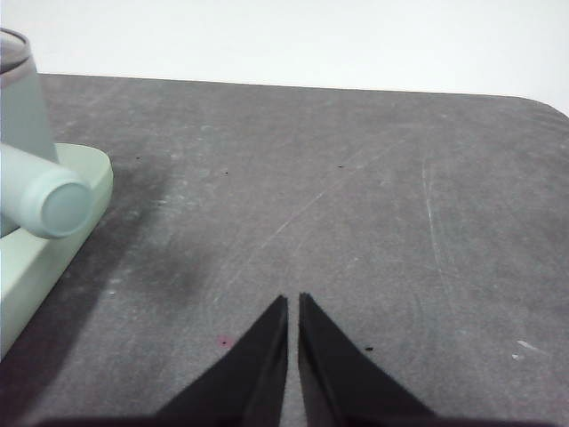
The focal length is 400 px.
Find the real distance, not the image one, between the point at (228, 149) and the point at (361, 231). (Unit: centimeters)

20.5 cm

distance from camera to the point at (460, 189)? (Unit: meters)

Estimated at 0.426 m.

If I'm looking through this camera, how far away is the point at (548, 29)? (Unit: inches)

The camera is 25.2 in from the point at (548, 29).

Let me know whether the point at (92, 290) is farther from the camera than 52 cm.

No.

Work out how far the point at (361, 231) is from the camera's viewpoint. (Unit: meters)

Roughly 0.354 m from the viewpoint.

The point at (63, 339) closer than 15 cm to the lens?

No.

